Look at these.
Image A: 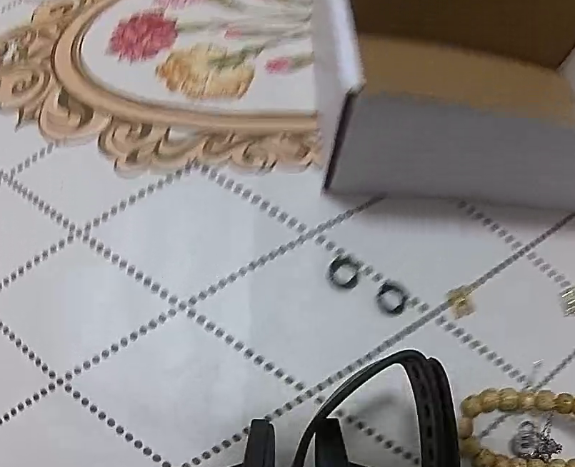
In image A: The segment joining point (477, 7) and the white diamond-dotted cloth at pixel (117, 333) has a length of 26.0 centimetres.
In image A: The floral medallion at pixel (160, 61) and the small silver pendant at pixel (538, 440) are 27.5 centimetres apart.
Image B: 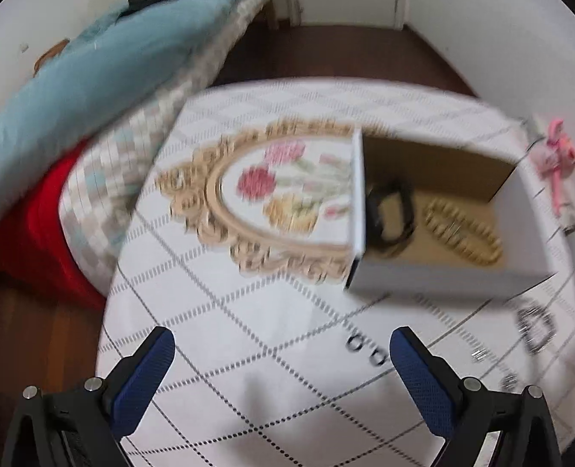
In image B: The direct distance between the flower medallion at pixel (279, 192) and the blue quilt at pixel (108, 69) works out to 35.3 centimetres.
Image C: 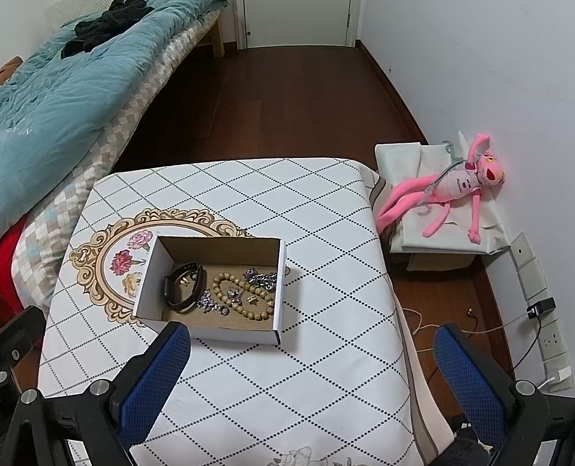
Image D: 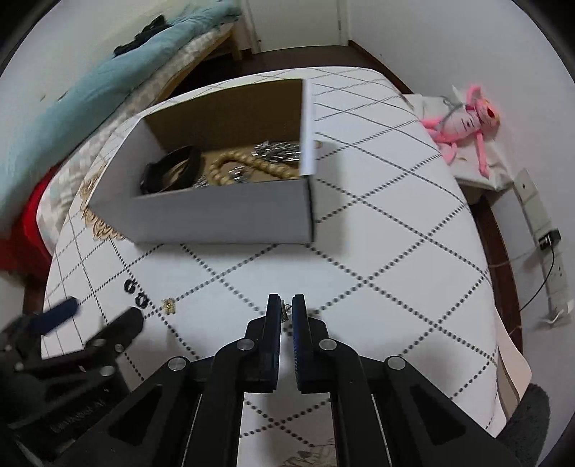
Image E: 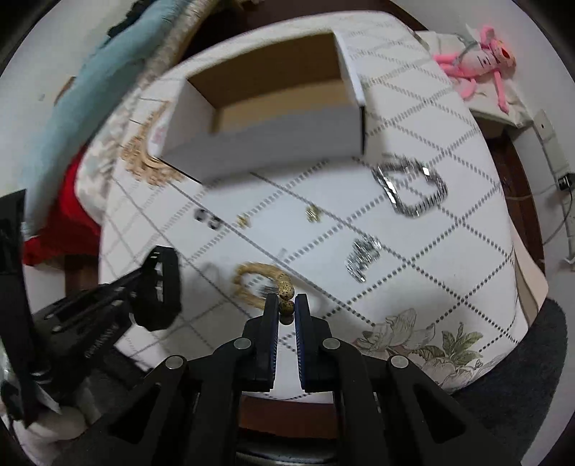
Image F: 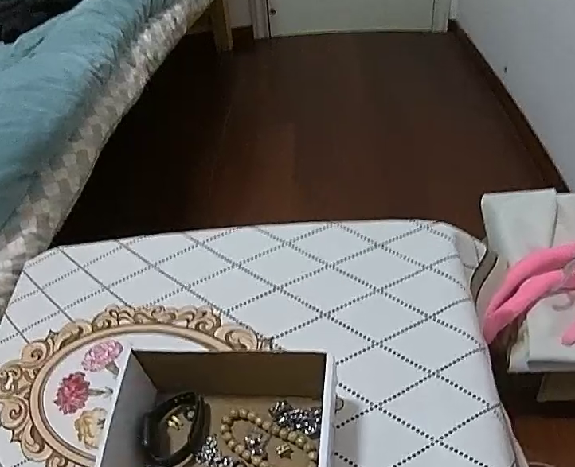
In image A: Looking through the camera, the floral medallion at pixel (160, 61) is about 22.9 centimetres away.
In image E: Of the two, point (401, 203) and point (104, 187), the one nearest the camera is point (401, 203).
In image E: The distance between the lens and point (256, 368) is 6.7 centimetres.
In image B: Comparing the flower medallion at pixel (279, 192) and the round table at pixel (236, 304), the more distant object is the flower medallion.
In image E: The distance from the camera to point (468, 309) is 13.4 centimetres.
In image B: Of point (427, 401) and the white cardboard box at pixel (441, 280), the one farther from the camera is the white cardboard box at pixel (441, 280).
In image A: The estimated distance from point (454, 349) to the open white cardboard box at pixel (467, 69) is 16.6 centimetres.
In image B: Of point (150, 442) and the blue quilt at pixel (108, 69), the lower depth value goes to point (150, 442).
